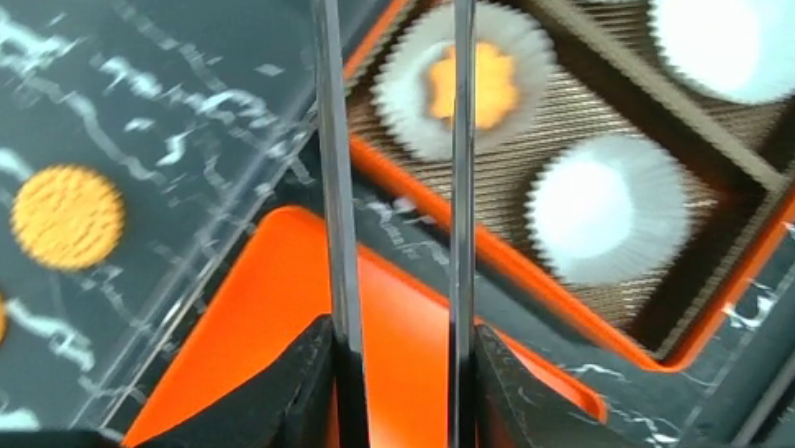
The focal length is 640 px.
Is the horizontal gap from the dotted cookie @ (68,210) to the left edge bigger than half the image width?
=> no
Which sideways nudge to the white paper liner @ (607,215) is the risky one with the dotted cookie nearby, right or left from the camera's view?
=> left
